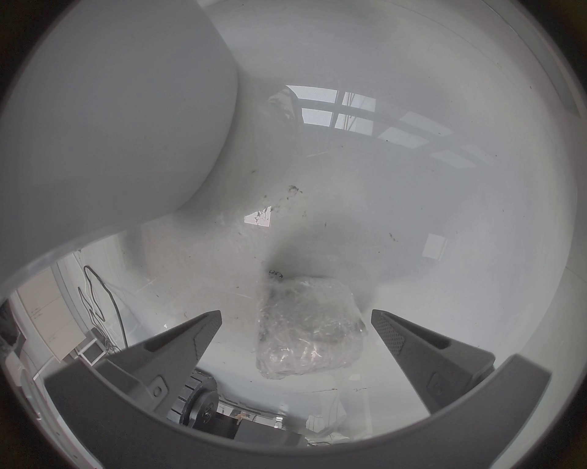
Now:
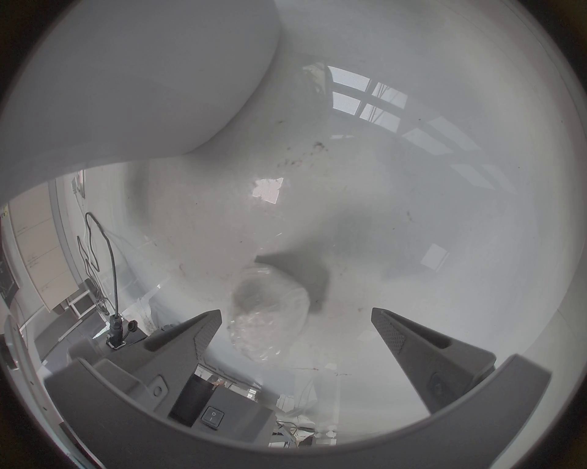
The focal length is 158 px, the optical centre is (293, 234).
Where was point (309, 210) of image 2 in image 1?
[295, 249]
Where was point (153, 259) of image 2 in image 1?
[158, 310]
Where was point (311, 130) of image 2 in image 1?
[282, 174]
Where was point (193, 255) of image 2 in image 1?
[196, 303]
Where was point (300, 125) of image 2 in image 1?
[272, 171]
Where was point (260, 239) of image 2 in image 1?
[256, 282]
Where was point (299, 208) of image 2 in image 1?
[286, 249]
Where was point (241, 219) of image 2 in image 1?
[234, 266]
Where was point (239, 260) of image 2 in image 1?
[240, 303]
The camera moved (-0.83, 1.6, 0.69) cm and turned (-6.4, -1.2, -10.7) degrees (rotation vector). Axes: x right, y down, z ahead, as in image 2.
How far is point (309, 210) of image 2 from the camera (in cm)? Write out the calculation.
Same point in image 1: (295, 249)
Lens distortion: small
With the camera's turn undone = (295, 249) rotated by (6.4, 1.2, 10.7) degrees = (297, 232)
Shift in y = 232 - 210 = 22 px
Pixels from centre = 232 - 234 = -2 px
Depth = (focal length * move down - pixels from centre * move ahead) / shift = (158 * 1.6 - (-2) * 0.69) / 22 = (252.8 - (-1.38)) / 22 = 254.18 / 22 = 11.6 cm
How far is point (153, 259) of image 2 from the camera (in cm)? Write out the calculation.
Same point in image 1: (158, 310)
Lens distortion: too large to triangulate
Depth: about 17.9 cm
